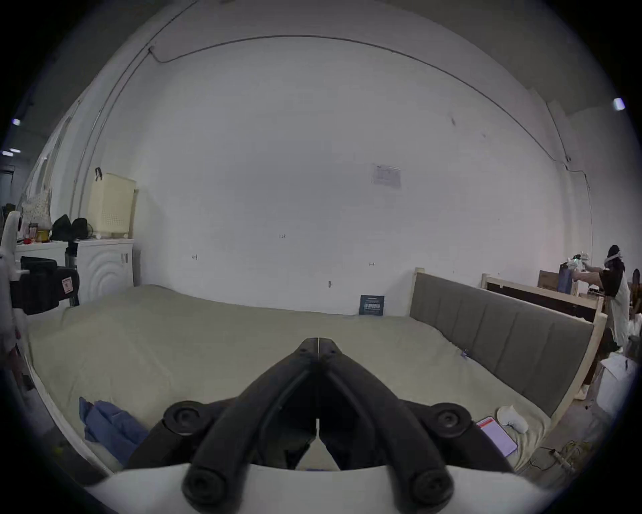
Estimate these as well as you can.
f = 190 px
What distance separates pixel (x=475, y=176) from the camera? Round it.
The z-distance from the camera to pixel (x=475, y=176) is 125 cm.
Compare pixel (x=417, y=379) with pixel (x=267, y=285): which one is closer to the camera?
Of pixel (x=417, y=379) and pixel (x=267, y=285), the one in front from the camera's view is pixel (x=417, y=379).
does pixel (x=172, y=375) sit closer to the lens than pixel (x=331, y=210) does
yes
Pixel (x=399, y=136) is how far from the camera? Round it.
The scene depth at pixel (x=399, y=136) is 119 cm.
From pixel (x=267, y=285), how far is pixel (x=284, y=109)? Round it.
distance from pixel (x=267, y=285) to pixel (x=284, y=109) is roughly 130 cm
